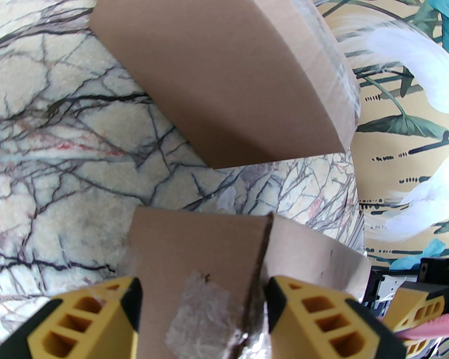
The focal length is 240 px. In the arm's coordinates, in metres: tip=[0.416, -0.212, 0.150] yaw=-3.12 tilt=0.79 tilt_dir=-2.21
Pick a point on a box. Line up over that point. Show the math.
Box: at (253, 80)
Spot straight below the gripper: (114, 234)
Gap right in the image ≈ 0.060 m
Gap up in the image ≈ 0.116 m
Image right, in the arm's axes = (cos(yaw), sin(yaw)) = (cos(-3.12), sin(-3.12)) = (-1.000, -0.022)
Image up, in the arm's axes = (-sin(yaw), cos(yaw)) = (0.022, -1.000)
Move = gap right * image right + gap up * image up = 0.060 * (-1.000, -0.022) + 0.116 * (0.022, -1.000) = (-0.057, -0.117) m
Goal = tip + move = (0.416, -0.212) + (-0.057, -0.117) = (0.359, -0.329) m
Distance to move = sqrt((-0.057)^2 + (-0.117)^2) = 0.130 m
Lined up before the move (within 0.02 m)? 0.130 >= 0.02, so no
